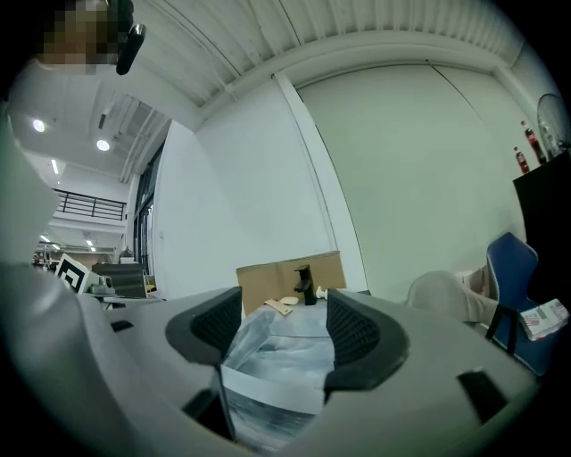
**Of the surface at (219, 319) and the surface at (178, 285), which has the smaller depth?**
The surface at (219, 319).

**Checking: how far is the surface at (224, 281) from my camera right now? Say it as you would aloud.**
Thirty-four inches.

**Tell me how far into the scene the surface at (169, 289) sits, measured from the camera. Say it as you would aloud.**
Forty-eight inches.

**As seen in the photo, which lies farther from the camera: the surface at (194, 249) or the surface at (206, 303)?**
The surface at (194, 249).

**Is it more than 50 inches from the camera to the surface at (322, 299)? Answer yes or no.**
No.

